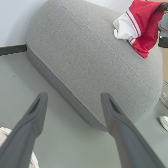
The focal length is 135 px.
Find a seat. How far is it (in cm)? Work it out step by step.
Location: (88, 51)
Endpoints: (44, 3), (149, 111)
Size in pixels = sqrt((149 - 44)**2 + (111 - 3)**2) = 151 px
True size ~ 51.8 cm
Depth = focal length * true size / size in pixels = 135 * 51.8 / 151 = 46.3 cm
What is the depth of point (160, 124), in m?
0.964
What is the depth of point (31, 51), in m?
0.571
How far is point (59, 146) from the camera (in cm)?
46.1
